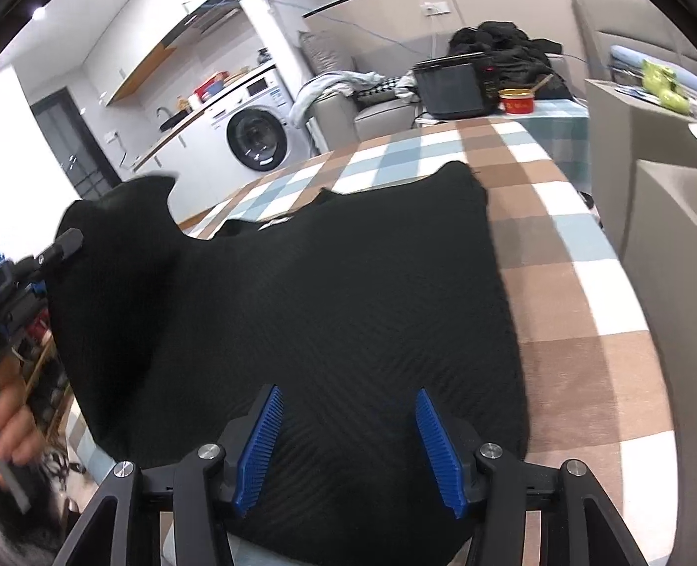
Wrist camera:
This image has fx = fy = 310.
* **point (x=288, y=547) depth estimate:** 97 millimetres
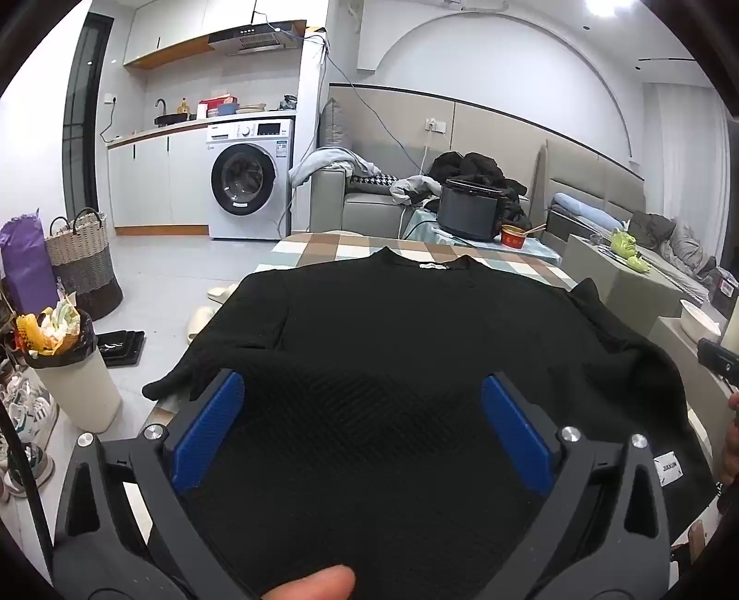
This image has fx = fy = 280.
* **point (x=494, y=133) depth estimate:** 2315 millimetres
